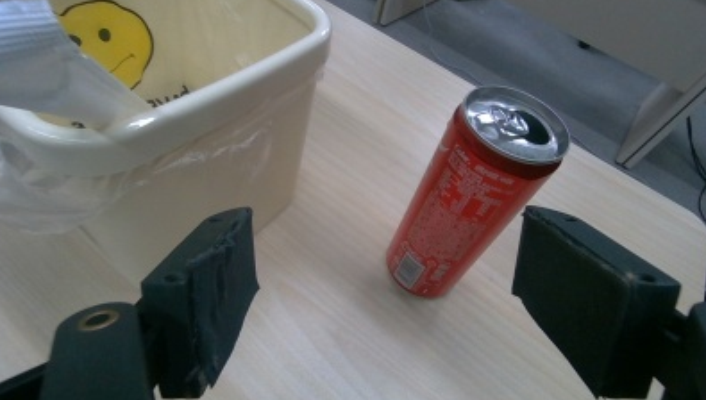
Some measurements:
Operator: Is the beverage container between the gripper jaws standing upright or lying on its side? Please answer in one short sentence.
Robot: It is standing upright on the table.
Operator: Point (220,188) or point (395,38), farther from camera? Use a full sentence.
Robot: Between point (220,188) and point (395,38), the greater distance from the camera belongs to point (395,38).
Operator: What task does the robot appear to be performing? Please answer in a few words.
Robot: Picking up a drink container, possibly for disposal.
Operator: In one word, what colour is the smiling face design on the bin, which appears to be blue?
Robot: Yellow.
